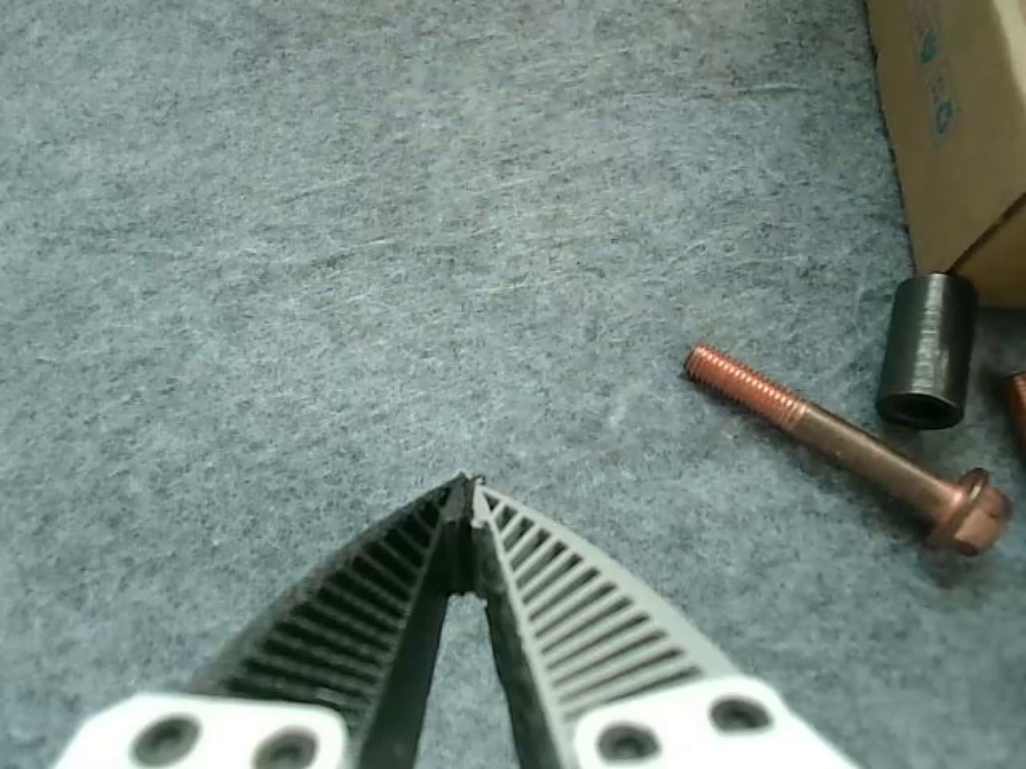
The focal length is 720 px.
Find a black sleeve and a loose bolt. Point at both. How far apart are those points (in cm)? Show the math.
Black sleeve: pixel (927, 350), depth ~ 16.7 cm
Loose bolt: pixel (836, 441), depth ~ 16.4 cm
Offset in the image plane ~ 3.0 cm
Depth offset = 16.7 - 16.4 = 0.3 cm
Distance = sqrt(offset in the image plane**2 + depth offset**2) = sqrt(3.0**2 + 0.3**2) = 3.0 cm
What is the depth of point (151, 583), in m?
0.166
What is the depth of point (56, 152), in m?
0.223
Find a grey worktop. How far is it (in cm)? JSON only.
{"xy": [321, 239], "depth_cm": 20.5}
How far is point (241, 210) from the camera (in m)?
0.210
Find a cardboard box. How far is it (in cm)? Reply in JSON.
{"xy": [946, 128], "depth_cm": 17.7}
